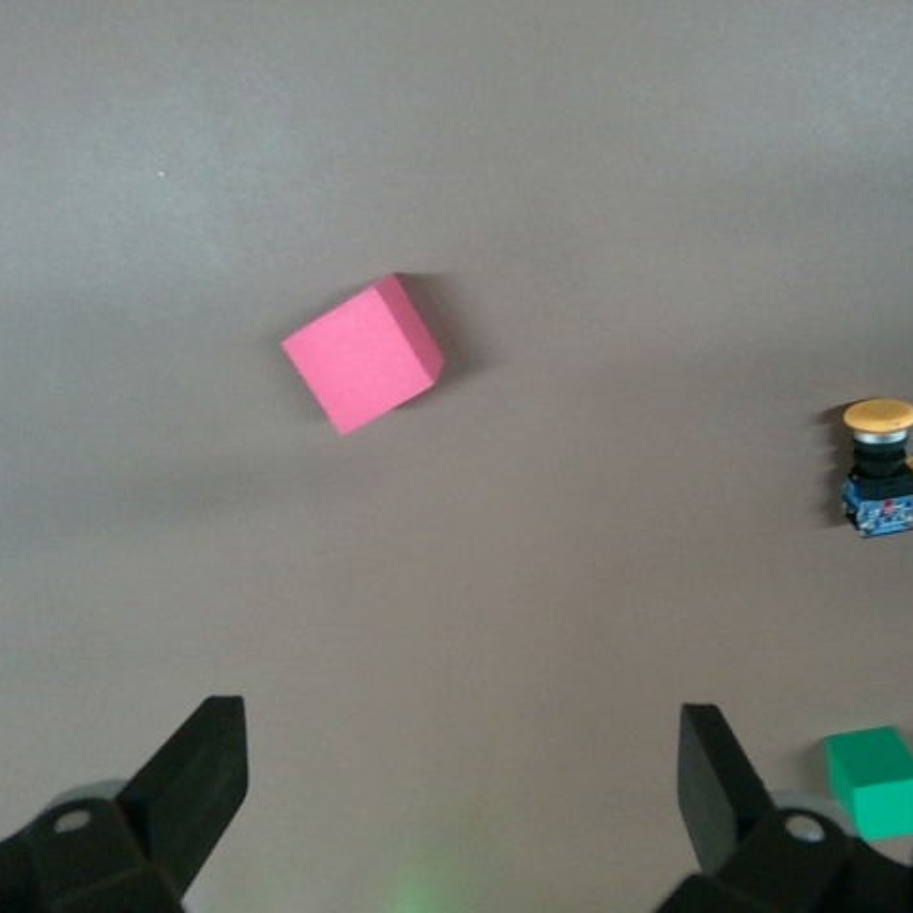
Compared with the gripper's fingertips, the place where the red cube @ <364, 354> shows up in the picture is higher.
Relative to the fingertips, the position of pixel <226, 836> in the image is lower.
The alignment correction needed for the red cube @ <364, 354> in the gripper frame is 6.6 centimeters left and 10.0 centimeters up.
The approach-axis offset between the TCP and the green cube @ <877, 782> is 30.8 centimeters.
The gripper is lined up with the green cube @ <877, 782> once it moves 25.4 centimeters right and 17.7 centimeters down.
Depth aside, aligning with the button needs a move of 22.7 centimeters right and 3.6 centimeters up.
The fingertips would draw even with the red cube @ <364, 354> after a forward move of 22.8 centimeters.
